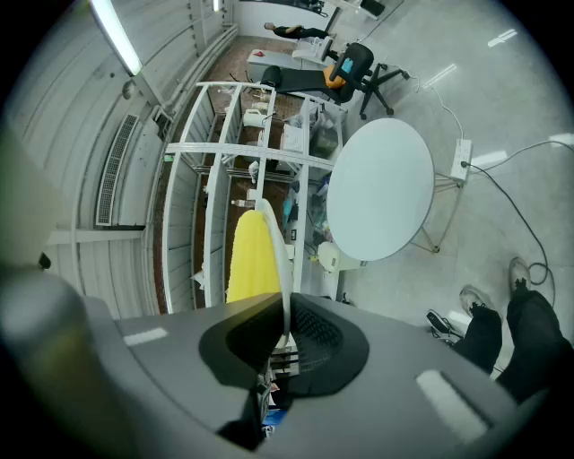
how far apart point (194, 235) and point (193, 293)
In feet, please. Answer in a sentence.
Between point (194, 235) and point (193, 293), the distance is 2.6 feet.
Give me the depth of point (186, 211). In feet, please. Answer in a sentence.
The range from the camera to point (186, 211) is 4.3 feet.
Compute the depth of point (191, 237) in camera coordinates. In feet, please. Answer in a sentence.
Looking through the camera, point (191, 237) is about 4.9 feet away.
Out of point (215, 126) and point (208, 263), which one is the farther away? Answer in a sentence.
Of point (215, 126) and point (208, 263), the one with the larger depth is point (215, 126).
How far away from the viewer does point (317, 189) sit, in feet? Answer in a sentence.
Point (317, 189) appears at a camera distance of 5.9 feet.
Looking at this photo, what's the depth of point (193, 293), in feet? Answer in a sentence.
Relative to the camera, point (193, 293) sits at a depth of 4.9 feet.
